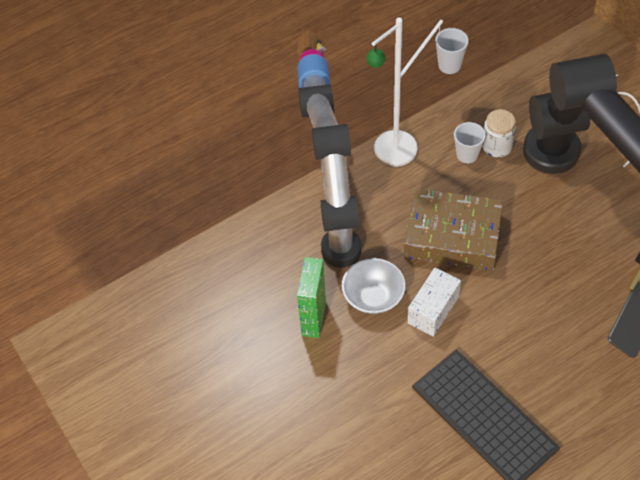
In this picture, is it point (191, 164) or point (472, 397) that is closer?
point (472, 397)

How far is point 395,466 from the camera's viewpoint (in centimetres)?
229.9

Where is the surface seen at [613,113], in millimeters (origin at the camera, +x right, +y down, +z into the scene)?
(611, -264, 2354)

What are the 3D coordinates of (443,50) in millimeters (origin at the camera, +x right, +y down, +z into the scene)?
(282, -433, 2580)

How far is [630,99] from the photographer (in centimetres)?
279.9

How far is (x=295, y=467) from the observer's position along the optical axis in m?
2.306

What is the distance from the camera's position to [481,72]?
12.387ft

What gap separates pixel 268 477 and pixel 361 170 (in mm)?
798

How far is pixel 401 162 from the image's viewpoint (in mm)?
2704

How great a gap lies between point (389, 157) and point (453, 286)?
421mm

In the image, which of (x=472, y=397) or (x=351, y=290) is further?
(x=351, y=290)

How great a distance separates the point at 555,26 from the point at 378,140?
4.605ft

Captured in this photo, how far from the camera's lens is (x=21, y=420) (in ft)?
10.320

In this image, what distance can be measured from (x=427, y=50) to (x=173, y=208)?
1037 millimetres

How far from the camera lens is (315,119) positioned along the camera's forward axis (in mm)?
2488

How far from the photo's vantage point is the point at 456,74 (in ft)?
12.386

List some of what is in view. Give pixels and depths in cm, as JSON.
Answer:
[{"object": "box", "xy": [434, 301], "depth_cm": 242.3}]

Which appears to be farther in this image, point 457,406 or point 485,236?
point 485,236
